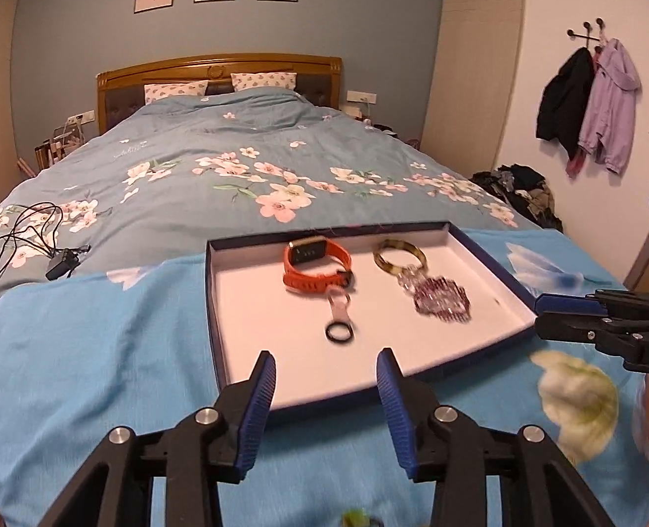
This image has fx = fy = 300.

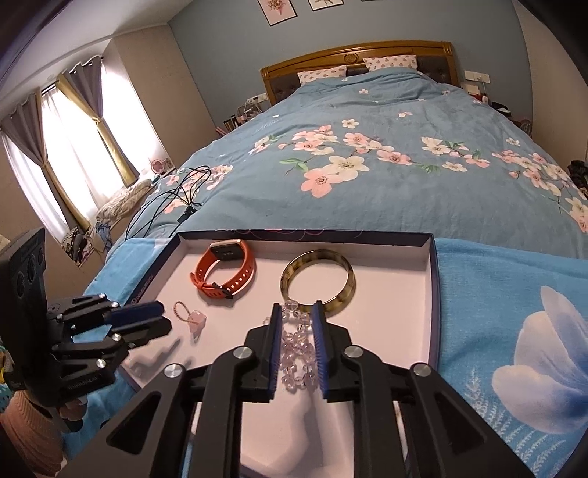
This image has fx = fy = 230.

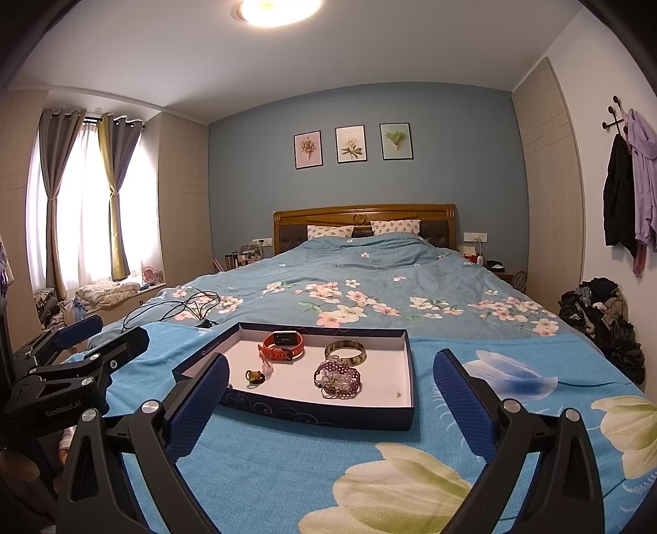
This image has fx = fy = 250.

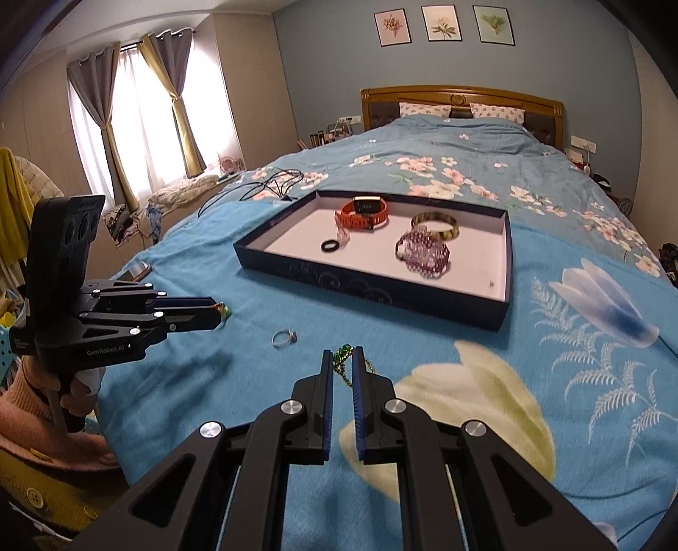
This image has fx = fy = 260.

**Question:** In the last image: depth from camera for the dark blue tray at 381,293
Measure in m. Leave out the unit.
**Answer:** 0.220

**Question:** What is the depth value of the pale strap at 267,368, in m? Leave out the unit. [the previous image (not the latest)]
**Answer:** 0.335

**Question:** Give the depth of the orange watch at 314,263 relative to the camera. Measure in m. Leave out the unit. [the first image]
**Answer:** 0.319

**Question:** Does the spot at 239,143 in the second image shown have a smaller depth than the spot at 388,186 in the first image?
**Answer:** no

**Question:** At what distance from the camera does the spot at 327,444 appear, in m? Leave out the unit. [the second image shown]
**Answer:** 0.101

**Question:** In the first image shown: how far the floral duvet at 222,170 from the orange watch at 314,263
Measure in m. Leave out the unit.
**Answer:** 0.432

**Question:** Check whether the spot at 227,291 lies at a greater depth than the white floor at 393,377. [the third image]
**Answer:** yes

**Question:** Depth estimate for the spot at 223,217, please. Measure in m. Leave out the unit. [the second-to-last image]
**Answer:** 2.799

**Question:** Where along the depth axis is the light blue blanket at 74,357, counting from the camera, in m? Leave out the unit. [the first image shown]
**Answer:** 0.179

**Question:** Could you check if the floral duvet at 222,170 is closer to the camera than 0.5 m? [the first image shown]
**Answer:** no

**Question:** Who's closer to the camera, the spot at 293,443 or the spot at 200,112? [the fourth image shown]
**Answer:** spot at 293,443

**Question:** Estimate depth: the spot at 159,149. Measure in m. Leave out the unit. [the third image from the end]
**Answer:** 1.940

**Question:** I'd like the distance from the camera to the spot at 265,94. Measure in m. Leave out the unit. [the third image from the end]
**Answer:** 1.922

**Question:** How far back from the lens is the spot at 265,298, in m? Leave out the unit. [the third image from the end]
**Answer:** 0.198

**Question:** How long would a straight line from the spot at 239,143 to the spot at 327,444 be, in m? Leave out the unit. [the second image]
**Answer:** 1.132

